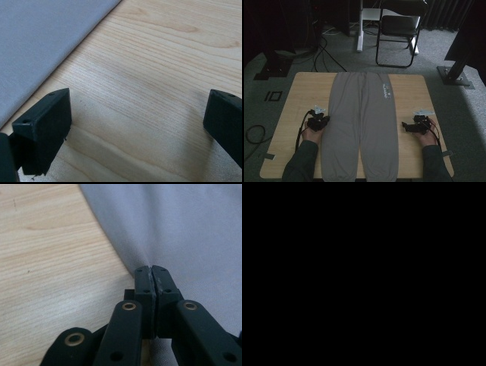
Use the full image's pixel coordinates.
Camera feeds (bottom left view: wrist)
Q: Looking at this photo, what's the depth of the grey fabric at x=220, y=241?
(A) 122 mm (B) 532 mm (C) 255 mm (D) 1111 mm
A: A
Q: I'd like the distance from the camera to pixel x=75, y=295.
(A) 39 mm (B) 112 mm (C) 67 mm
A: B
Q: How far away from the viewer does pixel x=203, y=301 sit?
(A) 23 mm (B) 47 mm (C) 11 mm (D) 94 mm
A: D
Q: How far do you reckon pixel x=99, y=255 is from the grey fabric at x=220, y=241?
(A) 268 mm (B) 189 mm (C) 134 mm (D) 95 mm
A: D
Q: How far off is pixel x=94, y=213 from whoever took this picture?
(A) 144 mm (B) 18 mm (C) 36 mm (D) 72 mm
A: A
